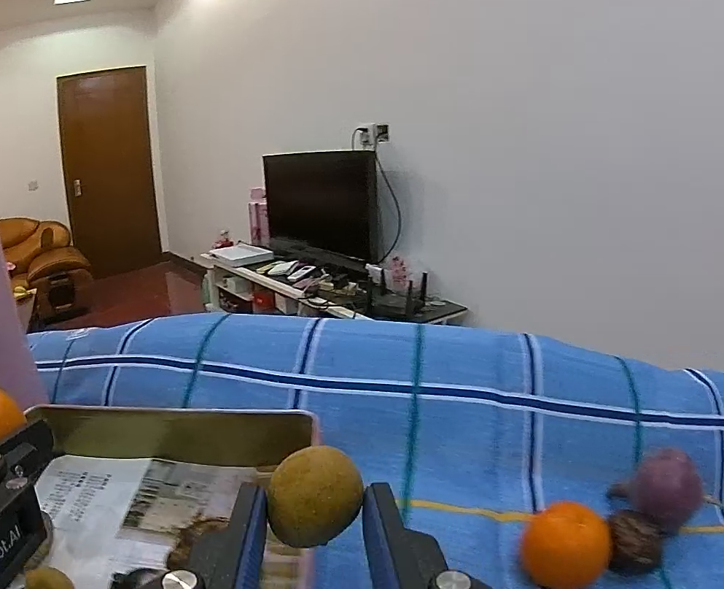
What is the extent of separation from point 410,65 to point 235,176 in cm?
158.6

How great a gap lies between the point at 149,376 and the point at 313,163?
1.707 meters

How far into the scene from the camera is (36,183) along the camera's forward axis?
10.496 feet

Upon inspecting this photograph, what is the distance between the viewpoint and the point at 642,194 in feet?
3.432

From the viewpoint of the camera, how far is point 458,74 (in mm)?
1422

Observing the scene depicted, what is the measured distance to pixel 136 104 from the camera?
3.688m

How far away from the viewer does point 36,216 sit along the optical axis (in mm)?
3252

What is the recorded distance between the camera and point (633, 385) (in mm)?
272

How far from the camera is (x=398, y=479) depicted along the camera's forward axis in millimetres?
252

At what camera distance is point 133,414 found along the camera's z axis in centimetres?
24.4

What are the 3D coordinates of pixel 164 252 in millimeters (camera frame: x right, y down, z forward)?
(-1956, -483, 4201)

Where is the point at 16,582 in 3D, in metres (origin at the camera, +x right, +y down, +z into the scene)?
(-0.183, 0.144, 0.146)

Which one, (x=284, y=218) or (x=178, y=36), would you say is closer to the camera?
(x=284, y=218)

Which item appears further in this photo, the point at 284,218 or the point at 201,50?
the point at 201,50

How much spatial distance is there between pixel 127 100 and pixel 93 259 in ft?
5.233

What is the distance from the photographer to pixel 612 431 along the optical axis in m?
0.254

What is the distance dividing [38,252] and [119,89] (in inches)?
72.25

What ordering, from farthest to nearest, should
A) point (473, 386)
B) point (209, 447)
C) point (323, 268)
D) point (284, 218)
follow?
point (284, 218)
point (323, 268)
point (473, 386)
point (209, 447)

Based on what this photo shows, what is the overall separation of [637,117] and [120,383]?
1.315 m

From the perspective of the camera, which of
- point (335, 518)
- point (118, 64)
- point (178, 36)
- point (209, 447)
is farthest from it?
point (118, 64)

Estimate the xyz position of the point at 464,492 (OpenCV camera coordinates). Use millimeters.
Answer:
(64, 114, 243)

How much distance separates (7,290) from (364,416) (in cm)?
28.0

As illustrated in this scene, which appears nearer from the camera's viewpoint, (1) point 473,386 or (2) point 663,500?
(2) point 663,500
